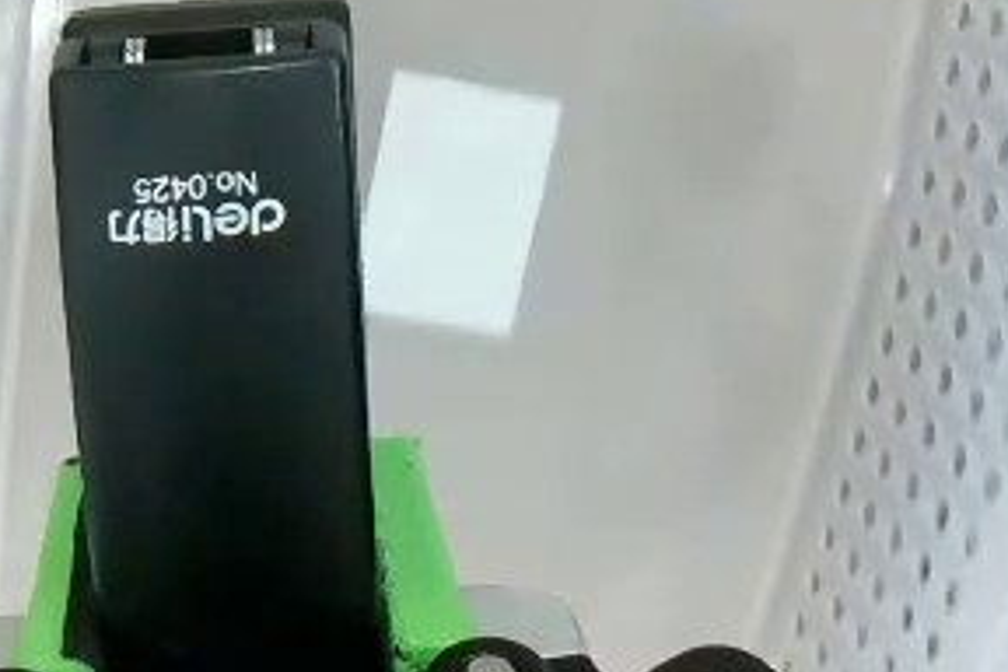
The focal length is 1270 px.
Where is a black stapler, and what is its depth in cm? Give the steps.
Position in the image: (208, 414)
Endpoints: (83, 508), (373, 489)
Apparent size = sqrt((373 - 83)**2 + (508 - 489)**2) = 291 px
Physical size ~ 2.7 cm
Distance from the camera = focal length * physical size / apparent size = 1270 * 2.7 / 291 = 11.8 cm
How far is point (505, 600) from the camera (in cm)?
12.3
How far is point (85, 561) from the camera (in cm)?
12.7
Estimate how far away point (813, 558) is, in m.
0.27
